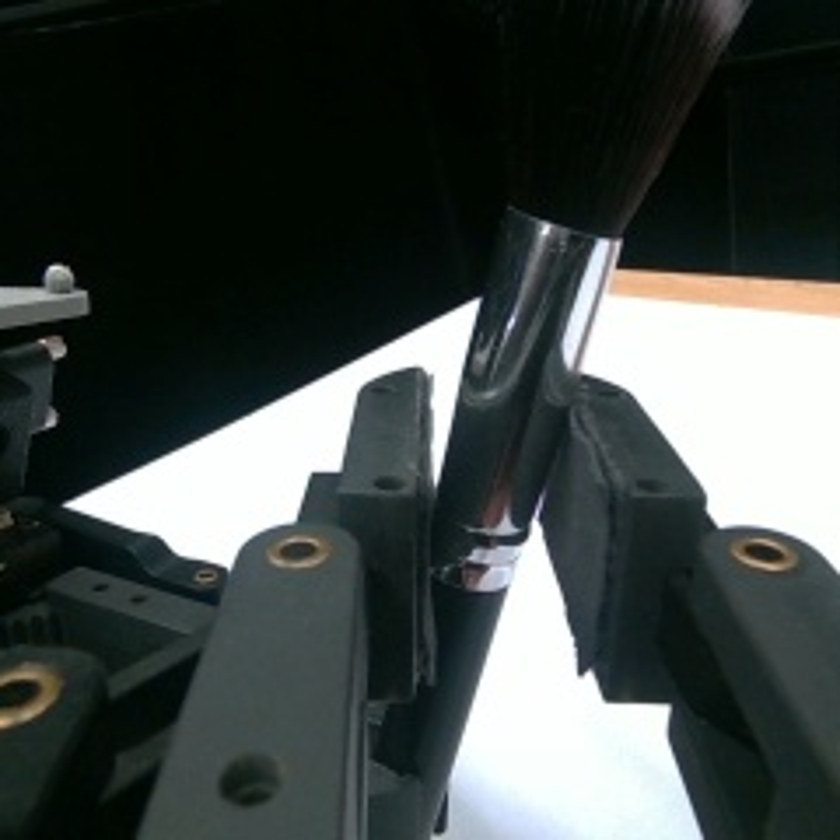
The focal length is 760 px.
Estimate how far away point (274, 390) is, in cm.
126.1
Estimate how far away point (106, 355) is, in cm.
107.1
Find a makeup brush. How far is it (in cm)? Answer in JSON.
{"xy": [586, 180], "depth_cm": 7.9}
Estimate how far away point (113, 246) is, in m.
1.049
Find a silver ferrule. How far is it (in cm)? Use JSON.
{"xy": [551, 260], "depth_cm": 7.8}
